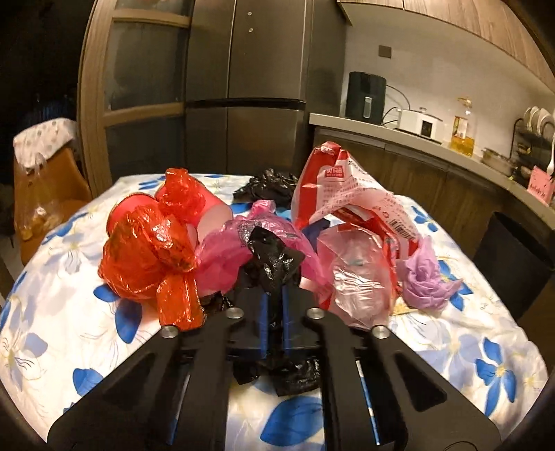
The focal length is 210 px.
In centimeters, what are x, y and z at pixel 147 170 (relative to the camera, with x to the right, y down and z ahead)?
(-74.1, -29.4, 104.0)

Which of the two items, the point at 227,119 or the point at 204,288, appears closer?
the point at 204,288

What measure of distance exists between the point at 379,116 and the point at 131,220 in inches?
48.19

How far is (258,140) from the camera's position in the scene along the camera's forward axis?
2.891 feet

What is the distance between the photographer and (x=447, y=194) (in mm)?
671

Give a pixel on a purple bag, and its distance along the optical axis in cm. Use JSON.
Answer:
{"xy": [426, 277], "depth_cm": 16.6}

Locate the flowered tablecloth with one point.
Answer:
[86,333]

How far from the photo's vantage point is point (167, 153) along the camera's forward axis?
3.697 ft

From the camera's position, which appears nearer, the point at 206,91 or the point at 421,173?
the point at 421,173

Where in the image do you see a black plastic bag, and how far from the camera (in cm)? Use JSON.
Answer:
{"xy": [273, 256], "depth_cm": 11.3}

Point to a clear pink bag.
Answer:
(357, 277)

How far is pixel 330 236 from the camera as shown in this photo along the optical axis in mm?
165

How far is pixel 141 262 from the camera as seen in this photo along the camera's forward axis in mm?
113

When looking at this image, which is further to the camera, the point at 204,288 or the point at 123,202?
the point at 123,202

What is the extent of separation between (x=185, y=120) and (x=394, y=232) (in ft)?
4.201

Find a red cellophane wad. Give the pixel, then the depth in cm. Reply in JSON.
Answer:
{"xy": [149, 256], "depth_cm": 11.5}

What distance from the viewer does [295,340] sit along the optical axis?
6.7 centimetres

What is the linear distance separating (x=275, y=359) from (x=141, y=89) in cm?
128.6

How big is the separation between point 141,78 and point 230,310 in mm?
1274

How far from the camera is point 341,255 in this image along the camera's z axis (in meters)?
0.156

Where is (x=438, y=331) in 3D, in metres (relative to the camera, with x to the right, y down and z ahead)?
(0.162, 0.110, 0.141)

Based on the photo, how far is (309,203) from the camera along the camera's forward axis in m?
0.186
